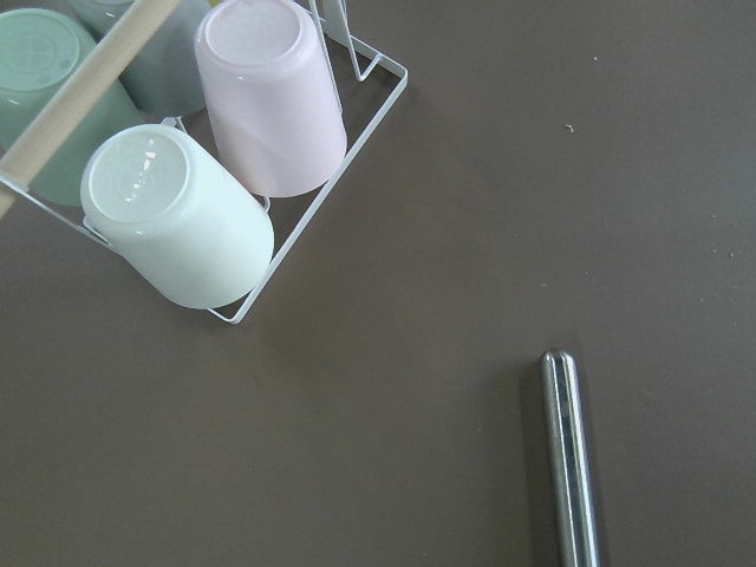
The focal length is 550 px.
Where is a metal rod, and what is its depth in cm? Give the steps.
Location: (568, 451)
Endpoints: (552, 460), (586, 457)
Size in pixels = sqrt((586 - 552)^2 + (460 - 457)^2) = 34 px
Physical size ≈ 2.1 cm
Distance = focal length * physical size / size in pixels = 550 * 2.1 / 34 = 34.0 cm
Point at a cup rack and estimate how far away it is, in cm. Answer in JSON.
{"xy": [332, 24], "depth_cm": 40.9}
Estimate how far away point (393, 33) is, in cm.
42.9
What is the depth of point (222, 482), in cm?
36.4
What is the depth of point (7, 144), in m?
0.261
